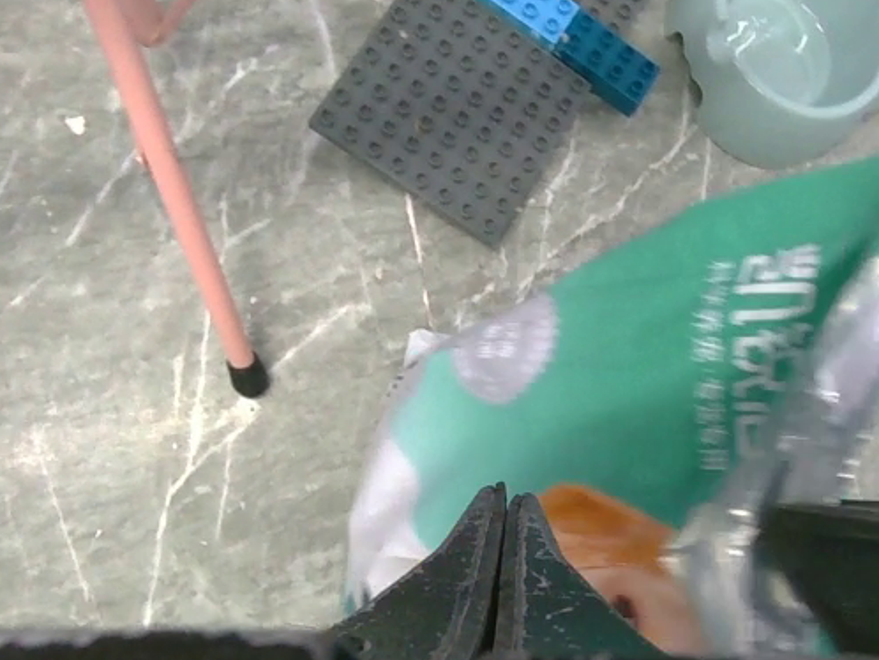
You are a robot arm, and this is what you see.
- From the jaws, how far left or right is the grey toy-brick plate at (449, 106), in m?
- Left 0.055 meters
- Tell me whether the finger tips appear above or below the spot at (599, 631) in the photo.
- Above
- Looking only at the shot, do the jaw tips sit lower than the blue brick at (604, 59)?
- Yes
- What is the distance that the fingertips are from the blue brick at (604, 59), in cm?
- Around 41.4 centimeters
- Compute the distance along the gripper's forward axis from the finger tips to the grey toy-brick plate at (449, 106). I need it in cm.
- Around 35.7 centimeters
